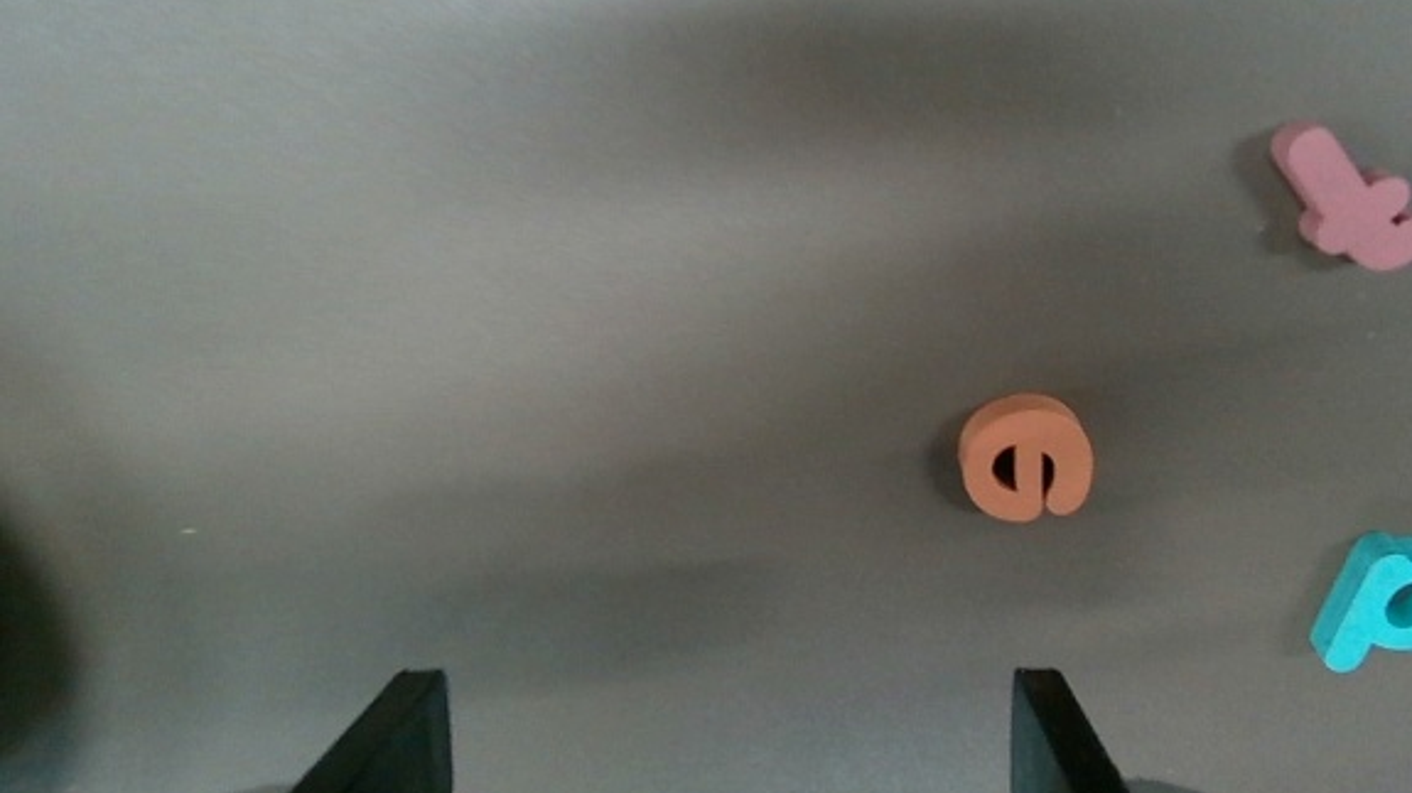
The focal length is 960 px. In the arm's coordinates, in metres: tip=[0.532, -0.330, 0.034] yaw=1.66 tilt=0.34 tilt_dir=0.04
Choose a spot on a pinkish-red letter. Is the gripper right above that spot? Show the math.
Pinkish-red letter: at (1349, 200)
Going straight down, the gripper lands at: (746, 545)
Gap right in the image ≈ 0.109 m
Gap up in the image ≈ 0.075 m
Image right, in the arm's axes = (cos(yaw), sin(yaw)) = (cos(1.66), sin(1.66)) = (-0.089, 0.996)
Image up, in the arm's axes = (-sin(yaw), cos(yaw)) = (-0.996, -0.089)
Move = gap right × image right + gap up × image up = 0.109 × (-0.089, 0.996) + 0.075 × (-0.996, -0.089) = (-0.084, 0.102) m
Goal = tip + move = (0.532, -0.330) + (-0.084, 0.102) = (0.448, -0.228) m
Length of the move = √((-0.084)² + 0.102²) = 0.132 m
Lined up (within 0.02 m)? 0.132 ≥ 0.02, so no
